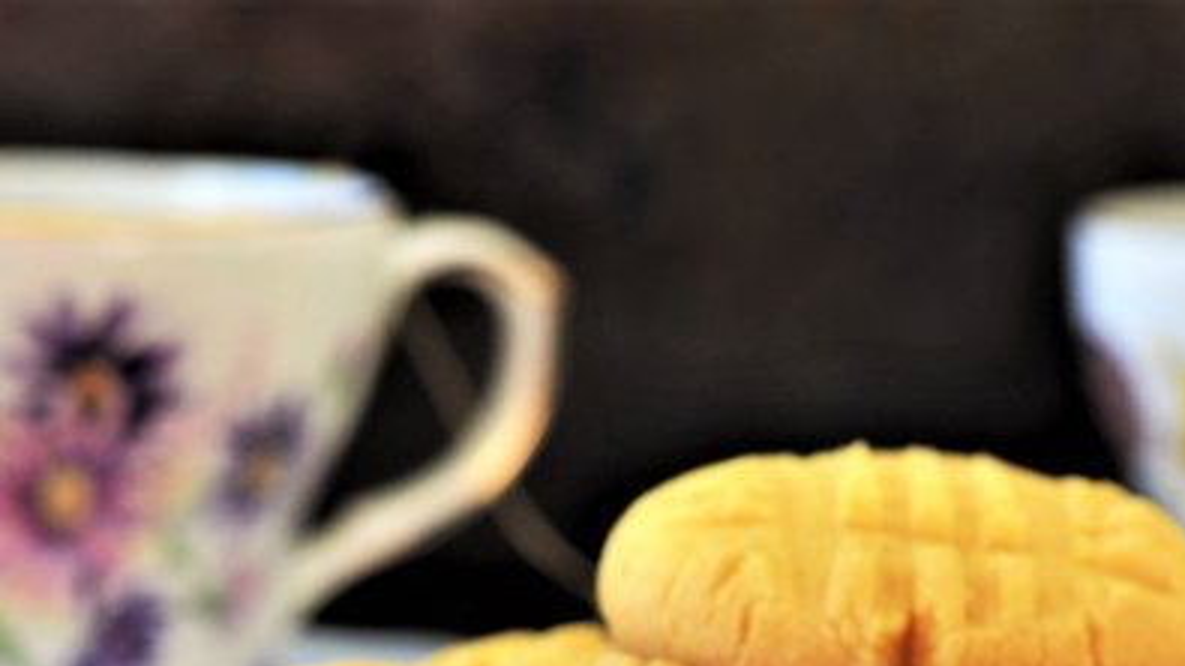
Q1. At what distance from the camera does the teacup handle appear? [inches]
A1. 19.6in

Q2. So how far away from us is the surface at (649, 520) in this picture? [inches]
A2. 14.6in

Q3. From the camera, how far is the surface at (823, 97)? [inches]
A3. 21.9in

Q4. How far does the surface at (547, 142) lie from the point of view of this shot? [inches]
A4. 22.0in

